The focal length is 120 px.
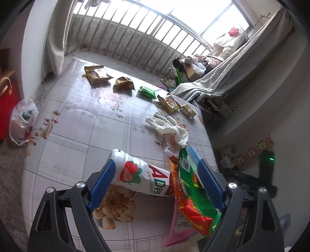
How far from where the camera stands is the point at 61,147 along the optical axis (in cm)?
19.5

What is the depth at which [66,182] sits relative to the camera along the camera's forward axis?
0.164 metres

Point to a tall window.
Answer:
[174,13]

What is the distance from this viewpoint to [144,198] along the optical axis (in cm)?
23.2

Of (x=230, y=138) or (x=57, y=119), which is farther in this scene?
(x=230, y=138)

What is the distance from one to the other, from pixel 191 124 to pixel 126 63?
181.9 cm

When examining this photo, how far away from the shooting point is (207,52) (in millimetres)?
1730

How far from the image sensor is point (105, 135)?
277 millimetres

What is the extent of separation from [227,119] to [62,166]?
62.75 inches

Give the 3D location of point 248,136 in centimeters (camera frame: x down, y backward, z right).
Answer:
(10.4, -143.0, 146.7)

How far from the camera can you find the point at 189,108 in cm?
57.0

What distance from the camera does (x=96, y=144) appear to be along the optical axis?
248 millimetres

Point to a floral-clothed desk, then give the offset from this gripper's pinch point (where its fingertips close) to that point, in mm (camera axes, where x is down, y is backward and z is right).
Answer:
[77,126], offset (-44, -115, -188)

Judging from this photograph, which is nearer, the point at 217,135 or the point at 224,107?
the point at 224,107

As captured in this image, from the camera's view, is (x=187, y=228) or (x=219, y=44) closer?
(x=187, y=228)

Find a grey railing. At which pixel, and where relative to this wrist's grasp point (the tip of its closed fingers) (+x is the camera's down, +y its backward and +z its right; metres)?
[135,43], offset (-1.481, -1.430, -0.320)

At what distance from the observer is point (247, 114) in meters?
1.087

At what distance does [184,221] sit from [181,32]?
88.93 inches

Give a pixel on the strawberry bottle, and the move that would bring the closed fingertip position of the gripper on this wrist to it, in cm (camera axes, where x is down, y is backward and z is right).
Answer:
[139,174], offset (4.2, -6.5, -2.6)

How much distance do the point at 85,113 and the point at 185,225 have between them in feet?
1.202

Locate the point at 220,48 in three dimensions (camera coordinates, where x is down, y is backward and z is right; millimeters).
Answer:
(-1366, -1407, 1095)
